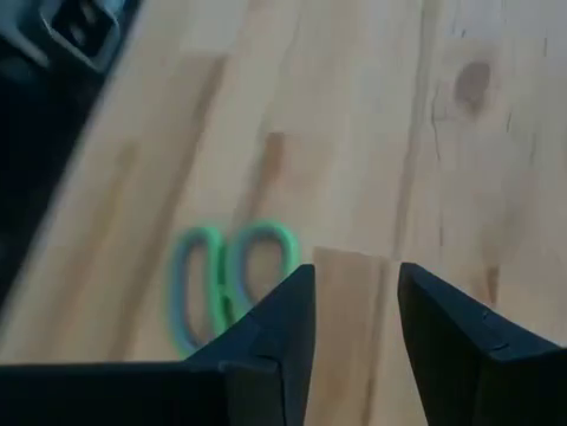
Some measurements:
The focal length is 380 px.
depth from camera for the point at (264, 155)
Give it in centimetres.
22.4 centimetres.
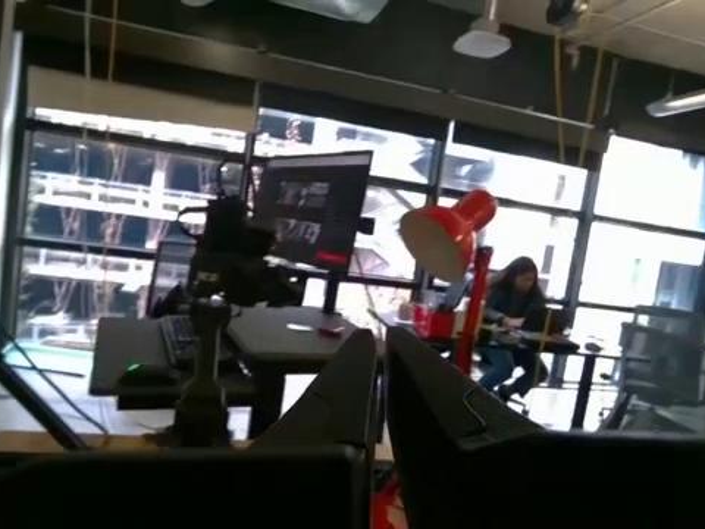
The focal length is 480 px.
depth from camera for the point at (376, 69)
Give it in centimetres.
373.6 centimetres.
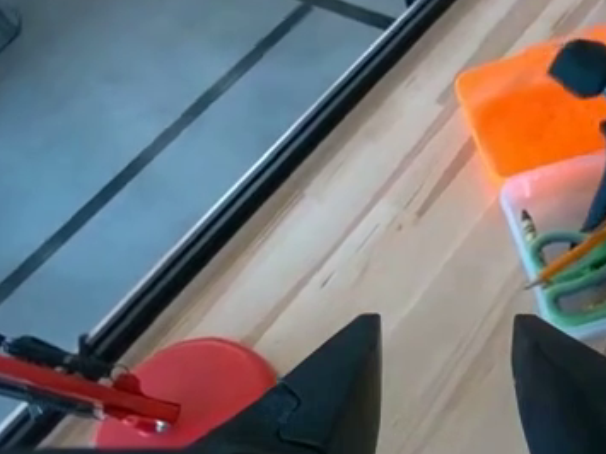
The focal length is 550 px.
depth from camera for the point at (260, 362)
Give it in centimetres.
42.0 centimetres.
